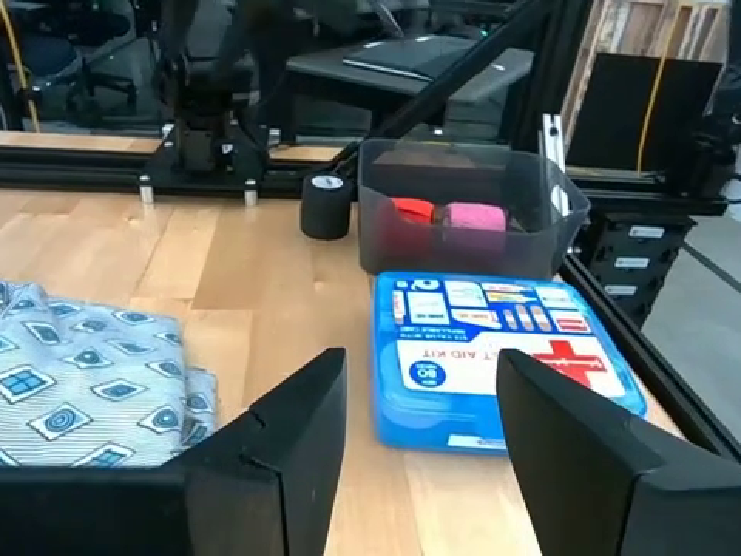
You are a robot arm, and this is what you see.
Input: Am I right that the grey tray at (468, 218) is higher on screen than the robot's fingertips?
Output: yes
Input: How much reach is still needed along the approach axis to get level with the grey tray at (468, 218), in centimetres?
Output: 33.9 centimetres
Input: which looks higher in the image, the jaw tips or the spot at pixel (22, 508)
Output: the jaw tips
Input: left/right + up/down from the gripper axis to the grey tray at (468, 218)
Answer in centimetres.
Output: 7.4 centimetres right, 4.2 centimetres down
